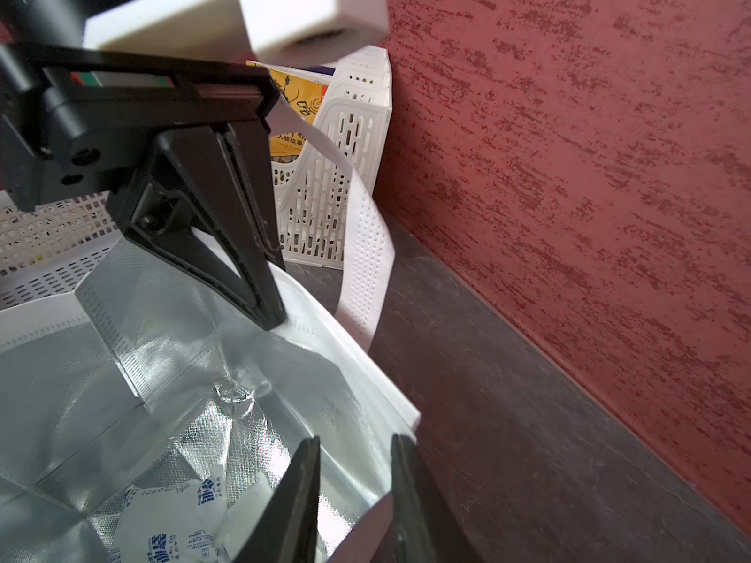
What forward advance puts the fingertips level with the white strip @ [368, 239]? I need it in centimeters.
6.9 cm.

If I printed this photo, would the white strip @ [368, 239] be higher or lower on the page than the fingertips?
Higher.

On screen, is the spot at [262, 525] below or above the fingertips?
Below.

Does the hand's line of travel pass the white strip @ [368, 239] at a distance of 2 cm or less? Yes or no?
No.

